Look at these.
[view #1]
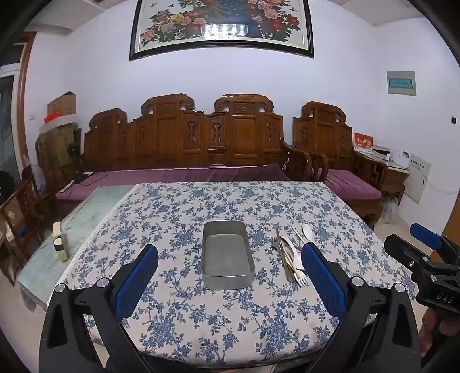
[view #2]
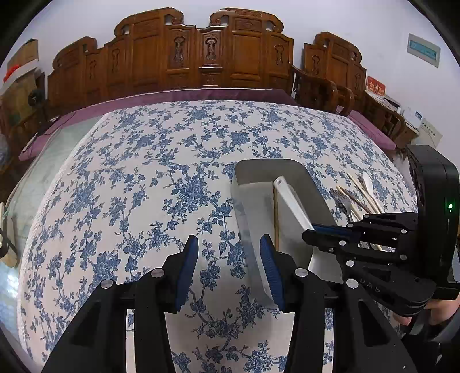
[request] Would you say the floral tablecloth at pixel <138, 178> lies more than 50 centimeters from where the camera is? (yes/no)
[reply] no
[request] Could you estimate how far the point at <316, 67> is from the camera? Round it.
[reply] Somewhere near 100 centimeters.
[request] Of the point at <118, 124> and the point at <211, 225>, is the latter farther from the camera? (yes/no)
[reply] no
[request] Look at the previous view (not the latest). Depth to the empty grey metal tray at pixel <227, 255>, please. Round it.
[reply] 47 centimeters, roughly.
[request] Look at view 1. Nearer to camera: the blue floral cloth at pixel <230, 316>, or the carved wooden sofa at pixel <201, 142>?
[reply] The blue floral cloth.
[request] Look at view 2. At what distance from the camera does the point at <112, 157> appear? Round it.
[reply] It's about 34 centimeters away.
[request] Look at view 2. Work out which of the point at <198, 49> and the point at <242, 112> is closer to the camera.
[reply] The point at <242, 112> is nearer.
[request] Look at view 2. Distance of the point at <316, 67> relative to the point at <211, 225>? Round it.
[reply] Just about 148 centimeters.
